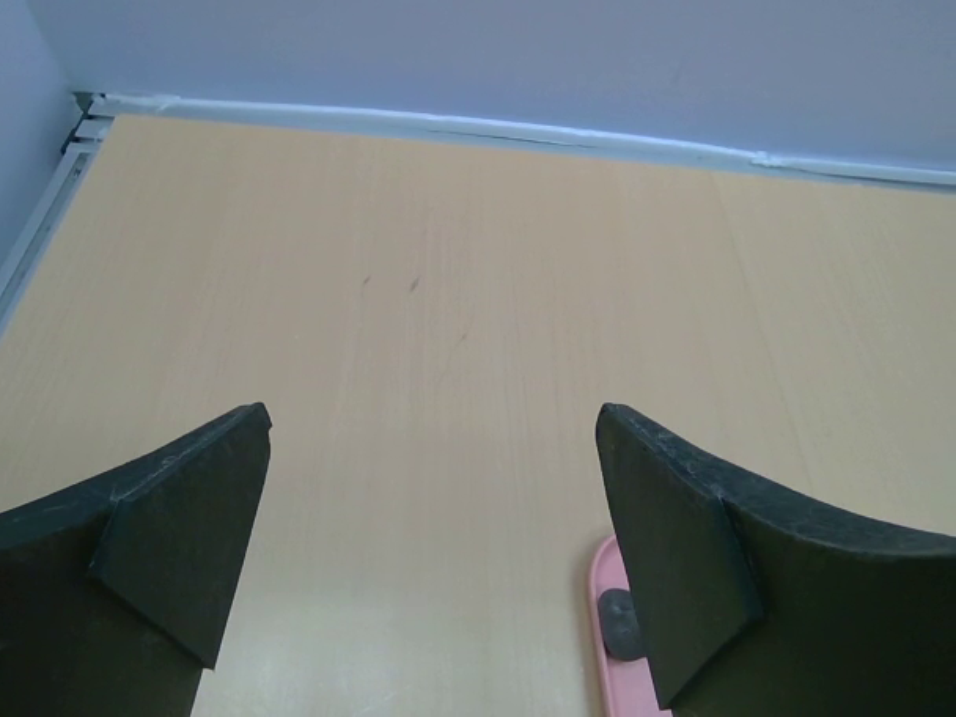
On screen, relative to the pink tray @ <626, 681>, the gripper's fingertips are higher.
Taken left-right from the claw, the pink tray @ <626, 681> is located 3 in to the right.
